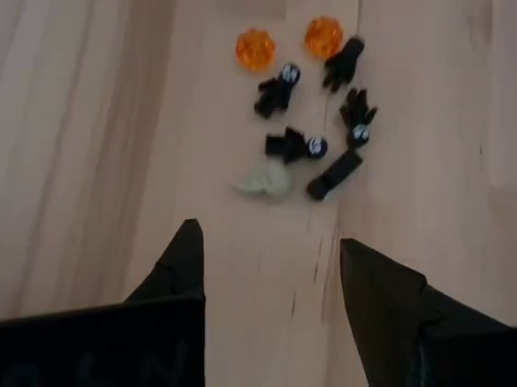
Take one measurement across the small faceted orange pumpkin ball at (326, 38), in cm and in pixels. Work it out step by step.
True span ≈ 2.1 cm
Opposite edges: (307, 33), (340, 42)
Apparent span = sqrt((340 - 307)^2 + (42 - 33)^2) = 34 px
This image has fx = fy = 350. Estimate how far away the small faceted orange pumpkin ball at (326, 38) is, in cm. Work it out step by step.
Distance = focal length * true span / apparent span = 350 * 2.1 / 34 = 21.6 cm
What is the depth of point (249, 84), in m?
0.210
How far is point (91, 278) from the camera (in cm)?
18.5
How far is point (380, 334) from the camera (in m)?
0.073
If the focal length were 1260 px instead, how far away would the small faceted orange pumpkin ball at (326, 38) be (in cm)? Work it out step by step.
Distance = focal length * true span / apparent span = 1260 * 2.1 / 34 = 77.8 cm
